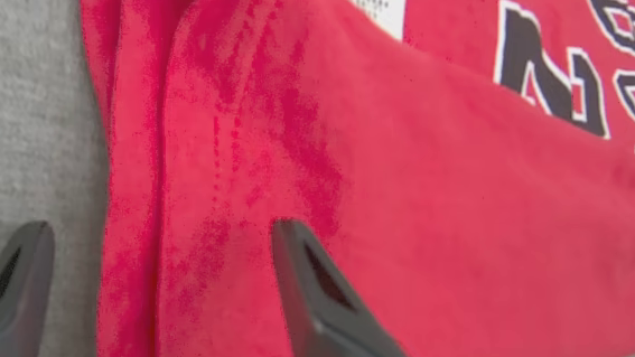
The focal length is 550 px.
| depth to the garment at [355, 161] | 5.5 inches |
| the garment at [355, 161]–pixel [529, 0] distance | 4.6 inches |
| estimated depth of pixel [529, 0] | 8.6 inches |
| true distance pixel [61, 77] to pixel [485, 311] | 5.7 inches |
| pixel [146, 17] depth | 4.5 inches |
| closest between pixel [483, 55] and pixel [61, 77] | pixel [61, 77] |
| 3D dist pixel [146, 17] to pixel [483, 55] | 4.7 inches |
